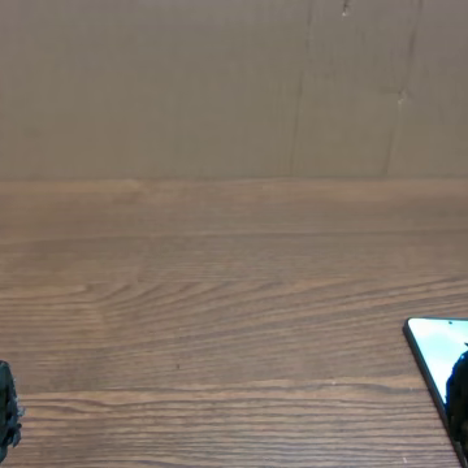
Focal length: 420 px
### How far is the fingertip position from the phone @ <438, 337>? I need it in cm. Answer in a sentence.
The straight-line distance between the gripper tips and the phone @ <438, 337> is 29.5 centimetres.

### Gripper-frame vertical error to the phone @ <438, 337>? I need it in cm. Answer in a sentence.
In the gripper frame, the vertical correction needed to align with the phone @ <438, 337> is 14.6 centimetres down.

